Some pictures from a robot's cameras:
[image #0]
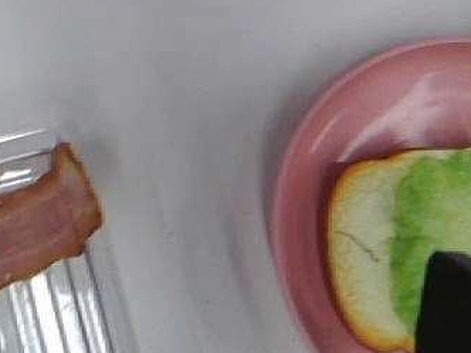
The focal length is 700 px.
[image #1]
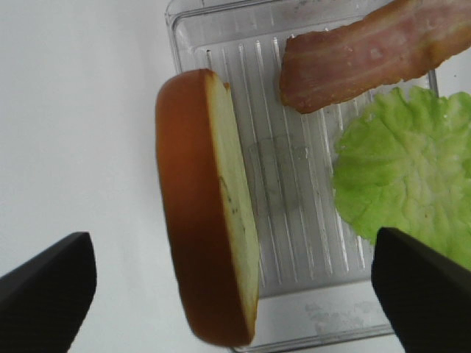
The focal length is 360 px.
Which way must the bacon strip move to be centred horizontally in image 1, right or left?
left

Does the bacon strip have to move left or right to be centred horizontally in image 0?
right

